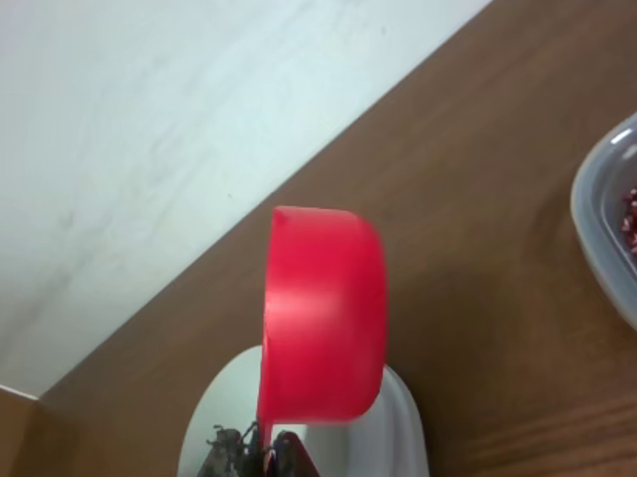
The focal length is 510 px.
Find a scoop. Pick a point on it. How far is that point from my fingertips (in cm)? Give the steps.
Where the fingertips would meet: at (265, 456), depth ≈ 9.5 cm
Scoop: at (324, 281), depth ≈ 9.5 cm
Forward = object depth - fingertip depth = 9.5 - 9.5 = 0.0 cm
Right of the fingertips ≈ 1.1 cm
Down from the fingertips ≈ -3.3 cm
Straight-line distance = √(forward² + right² + down²) = √(0.0² + 1.1² + (-3.3)²) = 3.5 cm
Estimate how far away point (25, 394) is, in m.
1.041
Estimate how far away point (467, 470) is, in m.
0.271
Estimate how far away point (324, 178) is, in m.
0.549
